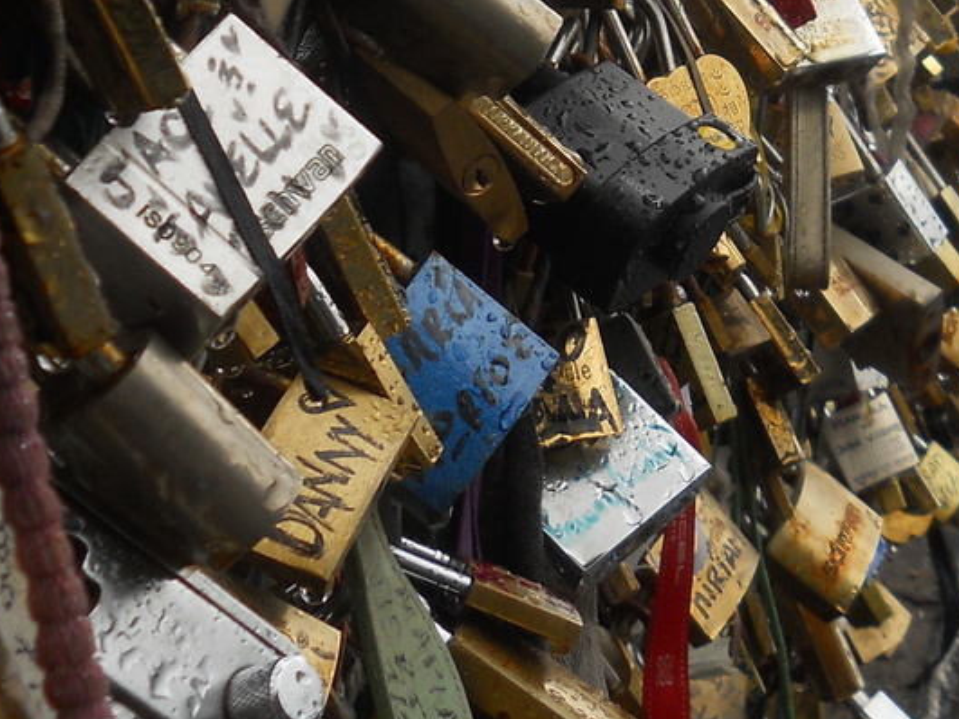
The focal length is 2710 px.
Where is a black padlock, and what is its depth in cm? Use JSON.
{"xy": [634, 183], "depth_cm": 46.6}
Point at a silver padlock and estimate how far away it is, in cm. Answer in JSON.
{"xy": [194, 690], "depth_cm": 34.2}
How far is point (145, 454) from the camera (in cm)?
34.3
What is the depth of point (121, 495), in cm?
34.7
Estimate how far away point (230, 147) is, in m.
0.376
